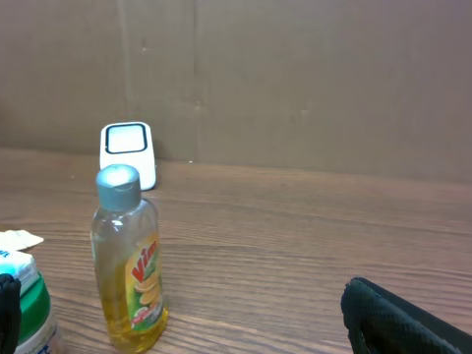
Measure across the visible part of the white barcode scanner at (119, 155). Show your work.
True size ≈ 8.9 cm
Edge pixels: (100, 155), (153, 155)
Size in the image = 153 - 100 = 53 px
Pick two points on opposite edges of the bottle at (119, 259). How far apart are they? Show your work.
True size ≈ 5.0 cm
Edge pixels: (94, 262), (159, 255)
Size in the image = √((159 - 94)² + (262 - 255)²) = 65 px
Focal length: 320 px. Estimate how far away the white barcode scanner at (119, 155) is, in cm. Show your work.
Distance from the camera = focal length · true size / size in the image = 320 · 8.9 / 53 = 53.7 cm
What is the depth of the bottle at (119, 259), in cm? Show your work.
Distance from the camera = focal length · true size / size in the image = 320 · 5.0 / 65 = 24.6 cm
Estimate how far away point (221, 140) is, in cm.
62.5
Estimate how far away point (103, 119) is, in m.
0.675
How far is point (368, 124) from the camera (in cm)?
54.2
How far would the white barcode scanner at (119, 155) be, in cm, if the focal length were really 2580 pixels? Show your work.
Distance from the camera = focal length · true size / size in the image = 2580 · 8.9 / 53 = 433.2 cm
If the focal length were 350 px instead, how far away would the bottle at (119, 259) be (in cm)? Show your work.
Distance from the camera = focal length · true size / size in the image = 350 · 5.0 / 65 = 26.9 cm
